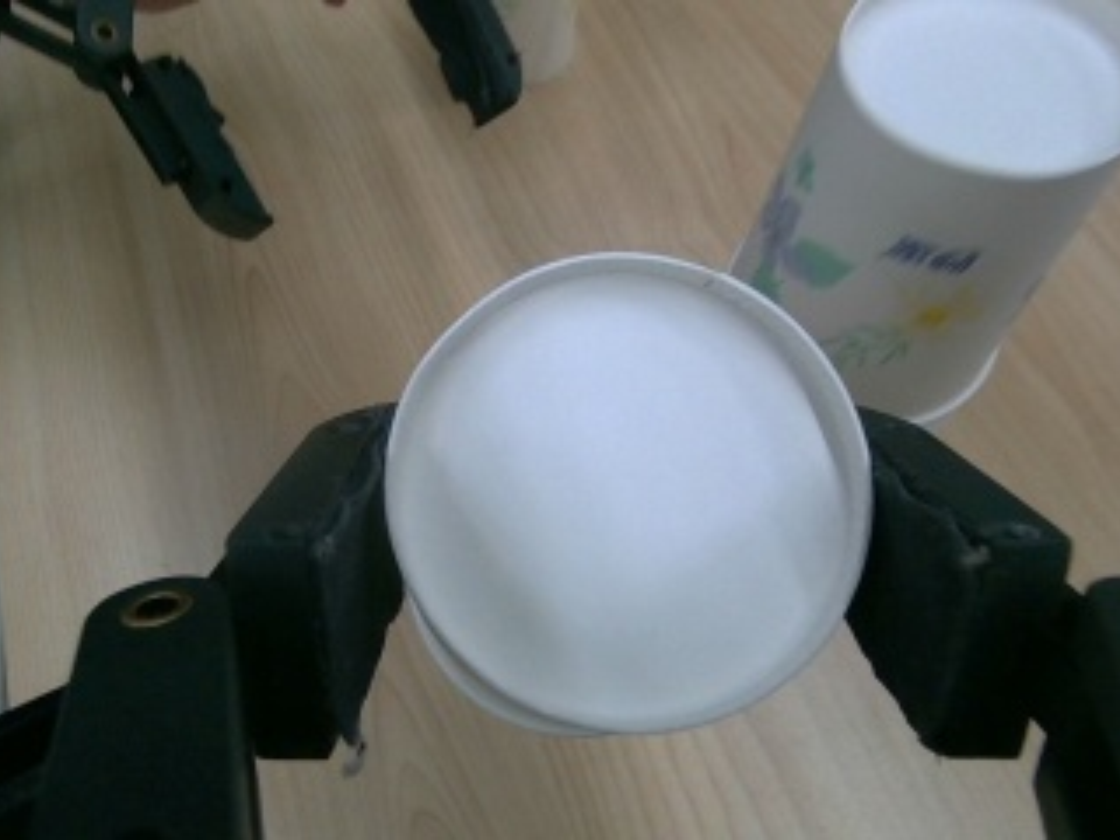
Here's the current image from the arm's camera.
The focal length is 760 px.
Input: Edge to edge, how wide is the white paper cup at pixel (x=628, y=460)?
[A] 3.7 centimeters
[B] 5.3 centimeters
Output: [B] 5.3 centimeters
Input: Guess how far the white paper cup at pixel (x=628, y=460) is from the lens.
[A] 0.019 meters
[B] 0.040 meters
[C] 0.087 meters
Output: [C] 0.087 meters
